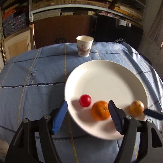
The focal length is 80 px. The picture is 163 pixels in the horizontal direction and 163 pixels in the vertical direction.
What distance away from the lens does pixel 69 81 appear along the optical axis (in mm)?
204

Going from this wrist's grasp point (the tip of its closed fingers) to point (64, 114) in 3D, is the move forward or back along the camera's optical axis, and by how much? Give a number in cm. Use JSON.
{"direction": "back", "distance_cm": 3.3}

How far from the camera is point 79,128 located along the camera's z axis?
0.526 ft

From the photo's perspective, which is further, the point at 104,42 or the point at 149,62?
the point at 149,62

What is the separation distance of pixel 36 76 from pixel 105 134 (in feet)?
0.93

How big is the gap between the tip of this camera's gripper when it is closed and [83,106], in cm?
5.3

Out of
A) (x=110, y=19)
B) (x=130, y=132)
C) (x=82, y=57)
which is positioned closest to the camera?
(x=130, y=132)

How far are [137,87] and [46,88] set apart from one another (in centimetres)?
30.5

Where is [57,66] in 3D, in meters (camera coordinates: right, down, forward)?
(-0.093, -0.057, 0.289)

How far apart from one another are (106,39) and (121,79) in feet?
3.31

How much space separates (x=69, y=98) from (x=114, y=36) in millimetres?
1208

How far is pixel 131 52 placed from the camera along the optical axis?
403mm

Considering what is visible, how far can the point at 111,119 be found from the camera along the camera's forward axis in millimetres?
170

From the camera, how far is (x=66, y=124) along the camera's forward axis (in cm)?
16.4

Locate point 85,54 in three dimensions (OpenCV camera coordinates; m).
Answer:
(0.015, -0.121, 0.324)

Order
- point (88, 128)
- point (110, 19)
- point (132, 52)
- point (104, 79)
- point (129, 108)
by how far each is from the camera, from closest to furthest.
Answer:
point (88, 128) → point (129, 108) → point (104, 79) → point (132, 52) → point (110, 19)

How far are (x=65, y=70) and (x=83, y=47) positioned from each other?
0.12m

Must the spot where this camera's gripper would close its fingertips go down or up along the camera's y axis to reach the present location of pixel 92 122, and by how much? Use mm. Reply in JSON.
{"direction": "down", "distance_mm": 60}

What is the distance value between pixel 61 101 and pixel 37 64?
0.21m

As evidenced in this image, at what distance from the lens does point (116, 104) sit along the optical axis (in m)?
0.20

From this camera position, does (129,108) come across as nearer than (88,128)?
No

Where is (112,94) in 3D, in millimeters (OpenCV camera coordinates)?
(95, 38, 221)

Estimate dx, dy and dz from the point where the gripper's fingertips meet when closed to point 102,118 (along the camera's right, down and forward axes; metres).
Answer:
(0.033, 0.041, 0.016)

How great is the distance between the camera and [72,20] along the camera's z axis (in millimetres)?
796

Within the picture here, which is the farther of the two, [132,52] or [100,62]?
[132,52]

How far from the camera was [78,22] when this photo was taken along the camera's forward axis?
0.83 meters

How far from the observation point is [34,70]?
0.27m
